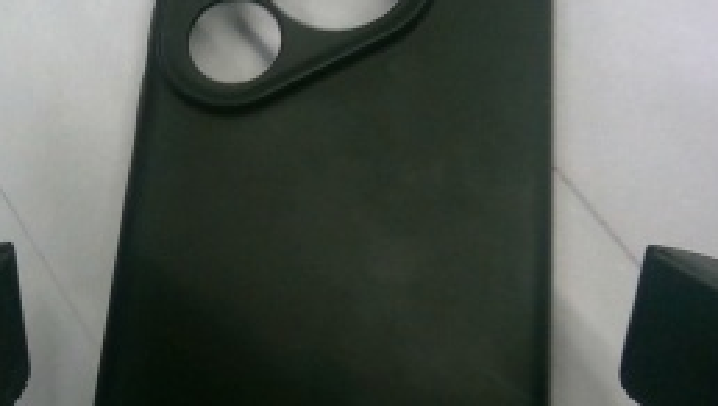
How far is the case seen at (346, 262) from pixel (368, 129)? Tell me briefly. They're about 2.5 cm apart.
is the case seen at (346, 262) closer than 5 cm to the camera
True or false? False.
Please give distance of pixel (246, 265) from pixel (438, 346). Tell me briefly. Roughly 3.6 cm.
